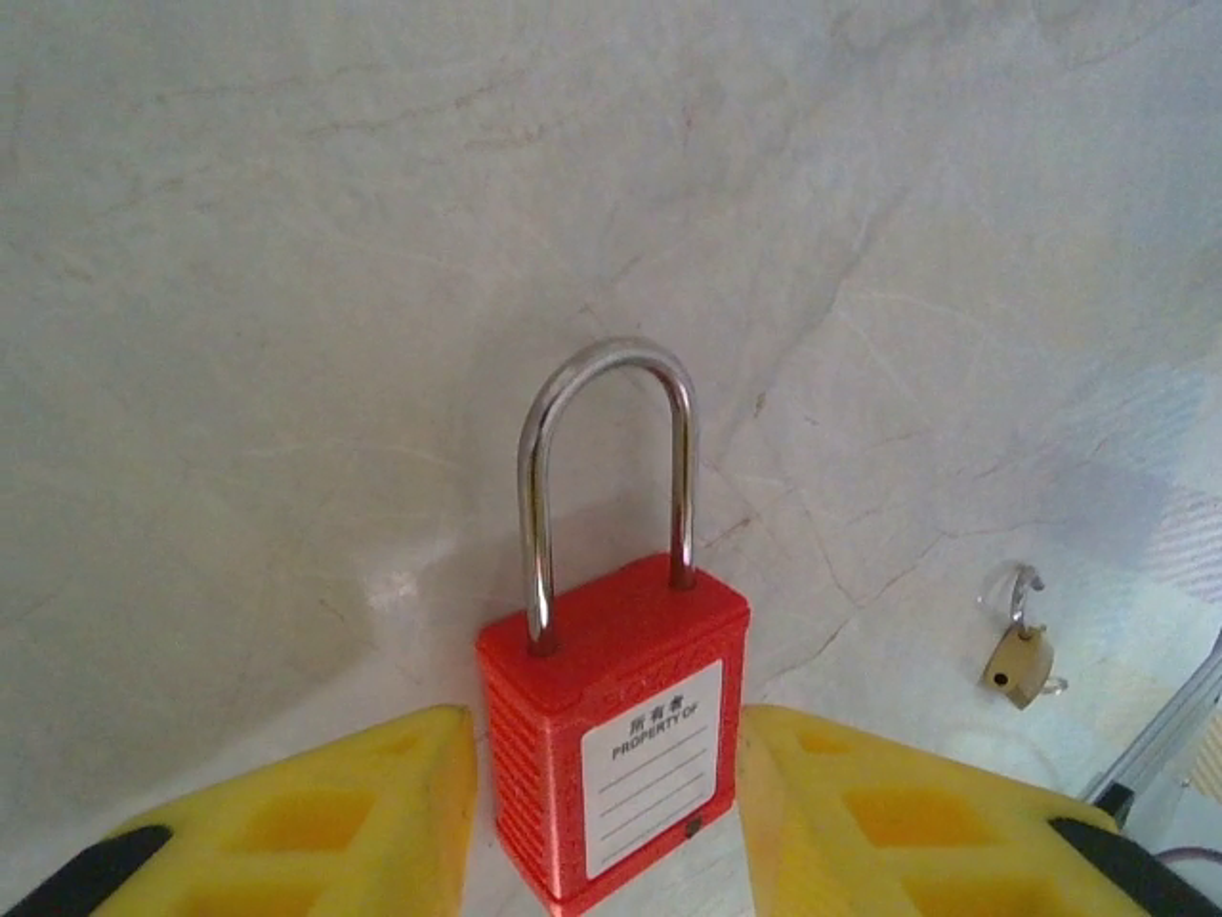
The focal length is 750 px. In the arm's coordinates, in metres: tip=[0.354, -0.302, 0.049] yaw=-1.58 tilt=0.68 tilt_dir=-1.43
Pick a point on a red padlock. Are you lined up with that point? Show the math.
Red padlock: at (621, 746)
Going straight down, the gripper lands at: (563, 707)
Gap right in the image ≈ 0.009 m
Gap up in the image ≈ -0.011 m
Image right, in the arm's axes = (cos(yaw), sin(yaw)) = (cos(-1.58), sin(-1.58)) = (-0.009, -1.000)
Image up, in the arm's axes = (-sin(yaw), cos(yaw)) = (1.000, -0.009)
Move = gap right × image right + gap up × image up = 0.009 × (-0.009, -1.000) + (-0.011) × (1.000, -0.009) = (-0.011, -0.009) m
Target = tip + move = (0.354, -0.302) + (-0.011, -0.009) = (0.343, -0.311) m
Distance to move = √((-0.011)² + (-0.009)²) = 0.014 m
Lined up (within 0.02 m)? 0.014 < 0.02, so yes
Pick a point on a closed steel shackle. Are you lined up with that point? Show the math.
Closed steel shackle: at (608, 459)
Going straight down, the gripper lands at: (563, 707)
Gap right in the image ≈ 0.022 m
Gap up in the image ≈ 0.025 m
Image right, in the arm's axes = (cos(yaw), sin(yaw)) = (cos(-1.58), sin(-1.58)) = (-0.009, -1.000)
Image up, in the arm's axes = (-sin(yaw), cos(yaw)) = (1.000, -0.009)
Move = gap right × image right + gap up × image up = 0.022 × (-0.009, -1.000) + 0.025 × (1.000, -0.009) = (0.025, -0.022) m
Target = tip + move = (0.354, -0.302) + (0.025, -0.022) = (0.379, -0.324) m
Distance to move = √(0.025² + (-0.022)²) = 0.033 m
Lined up (within 0.02 m)? 0.033 ≥ 0.02, so no
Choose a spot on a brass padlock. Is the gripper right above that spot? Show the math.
Brass padlock: at (1018, 656)
Going straight down, the gripper lands at: (563, 707)
Gap right in the image ≈ 0.189 m
Gap up in the image ≈ -0.082 m (as if seen from straight overhead; perspective puts the point's pixel above the landing spot)
Image right, in the arm's axes = (cos(yaw), sin(yaw)) = (cos(-1.58), sin(-1.58)) = (-0.009, -1.000)
Image up, in the arm's axes = (-sin(yaw), cos(yaw)) = (1.000, -0.009)
Move = gap right × image right + gap up × image up = 0.189 × (-0.009, -1.000) + (-0.082) × (1.000, -0.009) = (-0.084, -0.188) m
Target = tip + move = (0.354, -0.302) + (-0.084, -0.188) = (0.270, -0.490) m
Distance to move = √((-0.084)² + (-0.188)²) = 0.206 m
Lined up (within 0.02 m)? 0.206 ≥ 0.02, so no
